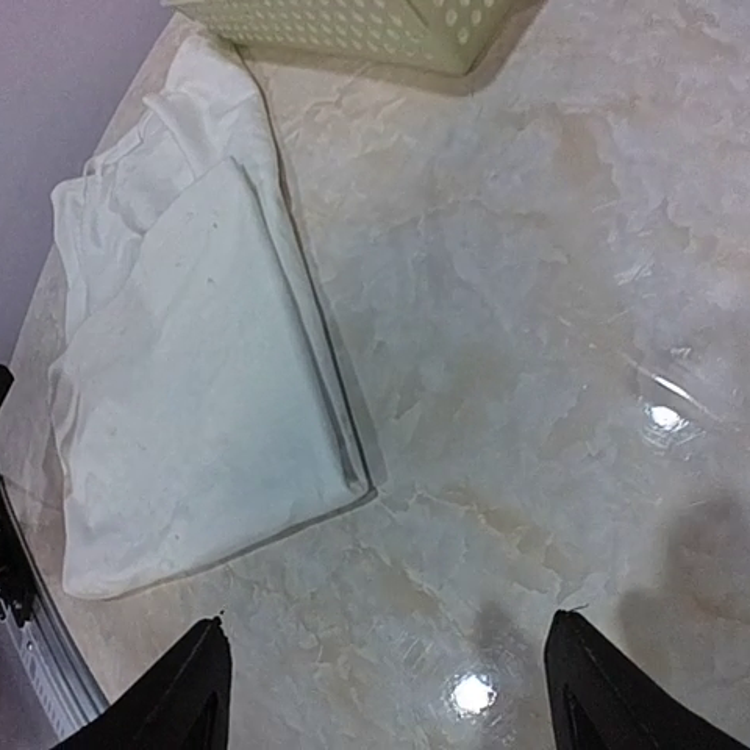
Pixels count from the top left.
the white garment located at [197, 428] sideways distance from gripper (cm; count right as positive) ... -11.0
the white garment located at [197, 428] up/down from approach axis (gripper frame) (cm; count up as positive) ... -7.1
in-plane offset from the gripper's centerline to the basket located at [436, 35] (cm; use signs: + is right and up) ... 2.7, 14.4
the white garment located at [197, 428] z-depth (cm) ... 30.5
